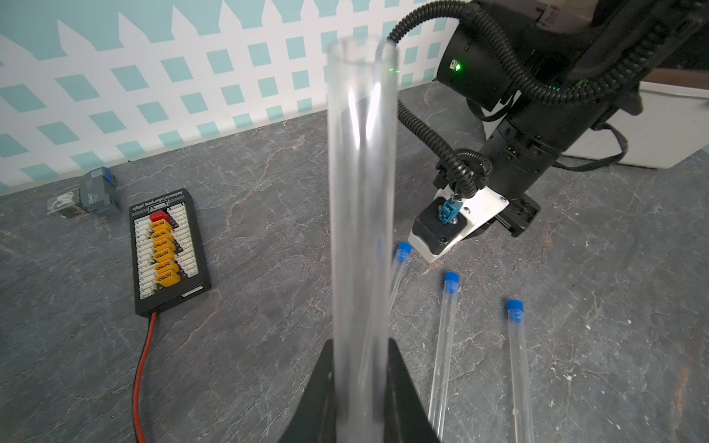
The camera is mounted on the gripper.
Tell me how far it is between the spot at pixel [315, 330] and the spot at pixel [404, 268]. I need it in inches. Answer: I get 4.9 inches.
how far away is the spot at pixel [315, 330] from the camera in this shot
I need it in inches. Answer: Close to 10.5 inches.
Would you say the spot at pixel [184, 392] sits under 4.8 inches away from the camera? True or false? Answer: false
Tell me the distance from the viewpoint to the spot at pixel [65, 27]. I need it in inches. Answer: The spot at pixel [65, 27] sits about 11.4 inches away.
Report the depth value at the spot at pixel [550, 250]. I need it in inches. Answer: Close to 13.0 inches.
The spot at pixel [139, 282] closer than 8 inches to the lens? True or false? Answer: false
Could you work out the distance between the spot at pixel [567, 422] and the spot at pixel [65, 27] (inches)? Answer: approx 26.3 inches
